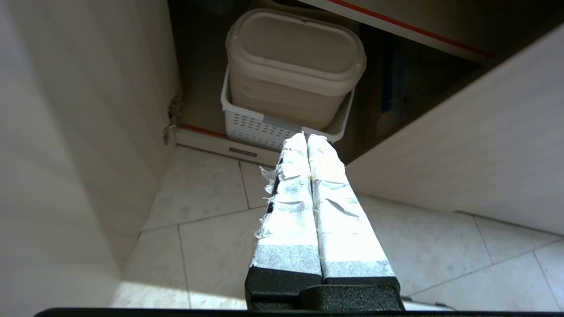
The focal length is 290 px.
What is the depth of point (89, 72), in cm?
27.0
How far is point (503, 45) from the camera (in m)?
0.44
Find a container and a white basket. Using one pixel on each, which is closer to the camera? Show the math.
Container: at (296, 55), depth: about 46.3 cm
White basket: at (255, 129), depth: about 62.7 cm
Depths: 46.3 < 62.7
Answer: container
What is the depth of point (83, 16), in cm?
23.7
